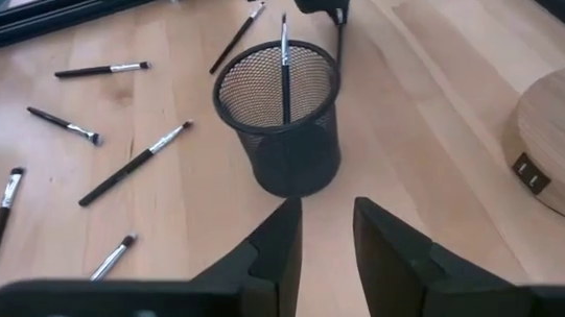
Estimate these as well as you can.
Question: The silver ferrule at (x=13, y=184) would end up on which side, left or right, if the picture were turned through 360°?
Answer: Left.

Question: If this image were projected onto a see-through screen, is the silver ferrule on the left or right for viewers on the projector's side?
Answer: Left.

